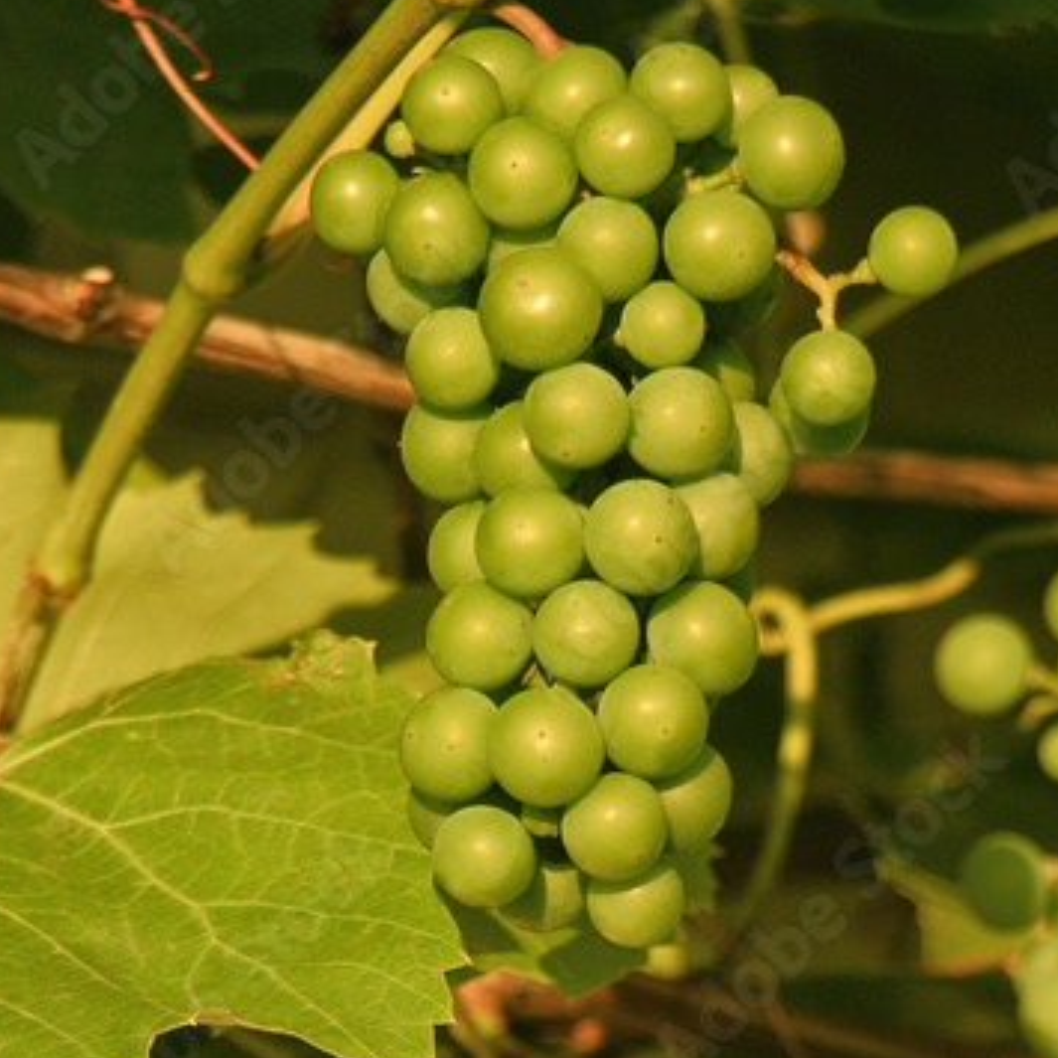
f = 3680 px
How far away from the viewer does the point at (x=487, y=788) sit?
50.2 cm.
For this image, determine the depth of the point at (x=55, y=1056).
50.7 cm.
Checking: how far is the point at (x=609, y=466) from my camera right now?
50.2 cm.
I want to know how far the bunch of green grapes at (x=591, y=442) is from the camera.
48.5 cm.
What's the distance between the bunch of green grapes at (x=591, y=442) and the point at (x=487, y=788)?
4.9 cm.
